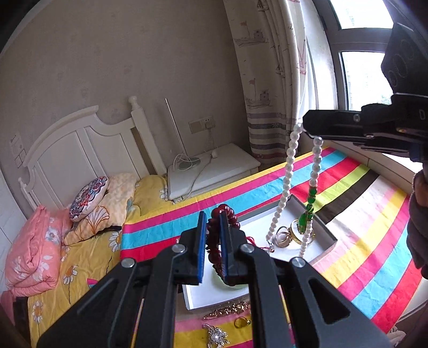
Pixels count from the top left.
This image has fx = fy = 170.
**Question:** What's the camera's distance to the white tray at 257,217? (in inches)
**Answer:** 14.4 in

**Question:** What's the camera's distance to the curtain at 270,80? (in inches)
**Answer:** 29.3 in

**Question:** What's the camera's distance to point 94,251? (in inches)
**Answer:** 24.0 in

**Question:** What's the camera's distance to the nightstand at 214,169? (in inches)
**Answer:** 36.7 in

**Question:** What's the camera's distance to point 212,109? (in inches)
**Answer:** 42.8 in

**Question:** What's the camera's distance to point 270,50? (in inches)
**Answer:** 24.2 in

